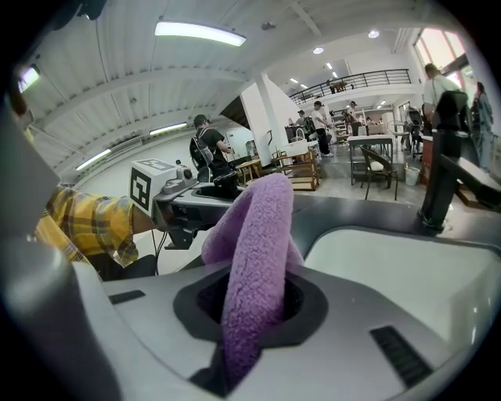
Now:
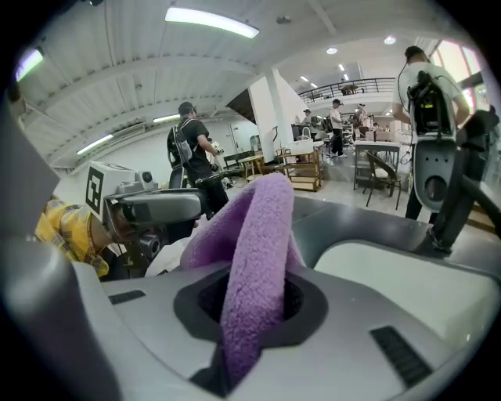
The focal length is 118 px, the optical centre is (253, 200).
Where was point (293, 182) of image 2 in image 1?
[291, 182]
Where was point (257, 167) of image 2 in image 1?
[255, 172]
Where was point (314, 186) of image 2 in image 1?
[312, 185]
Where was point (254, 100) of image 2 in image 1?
[246, 106]
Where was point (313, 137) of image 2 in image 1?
[307, 137]
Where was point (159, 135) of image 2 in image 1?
[155, 148]
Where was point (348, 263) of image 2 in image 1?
[340, 247]
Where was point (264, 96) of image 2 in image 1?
[256, 102]
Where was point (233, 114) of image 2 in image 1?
[227, 122]
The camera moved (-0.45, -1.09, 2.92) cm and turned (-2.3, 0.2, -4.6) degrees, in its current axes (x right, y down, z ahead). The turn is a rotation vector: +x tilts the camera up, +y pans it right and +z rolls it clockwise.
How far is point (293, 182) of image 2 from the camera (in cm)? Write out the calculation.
In image 1: (291, 182)
Lens distortion: small
With the camera's turn undone = (291, 182) rotated by (2.3, -0.2, 4.6) degrees = (292, 180)
Shift in y = 180 − 182 = -2 px, too small to triangulate
Estimated depth ≈ 223.3 cm
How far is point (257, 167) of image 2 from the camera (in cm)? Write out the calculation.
In image 1: (255, 172)
Lens distortion: small
With the camera's turn undone = (255, 172) rotated by (2.3, -0.2, 4.6) degrees = (257, 167)
Shift in x = 257 − 257 = 0 px, too small to triangulate
Estimated depth ≈ 332.0 cm
